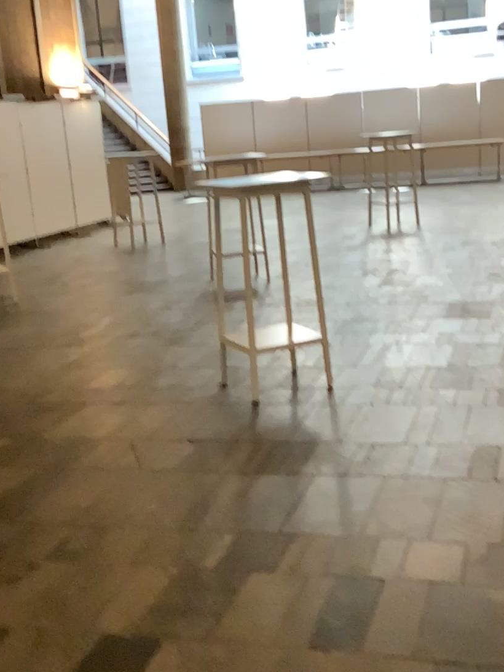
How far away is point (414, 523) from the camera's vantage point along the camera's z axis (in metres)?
3.67

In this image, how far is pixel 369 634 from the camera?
291cm

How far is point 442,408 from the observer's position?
4934 millimetres

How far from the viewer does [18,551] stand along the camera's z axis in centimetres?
373

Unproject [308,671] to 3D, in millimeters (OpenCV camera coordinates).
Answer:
(159, 938, 2742)

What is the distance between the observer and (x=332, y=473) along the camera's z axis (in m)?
4.26

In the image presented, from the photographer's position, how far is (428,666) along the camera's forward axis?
8.93ft

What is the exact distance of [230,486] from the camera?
13.8ft

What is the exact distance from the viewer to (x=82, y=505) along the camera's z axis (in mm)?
4130

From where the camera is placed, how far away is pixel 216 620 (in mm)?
3073
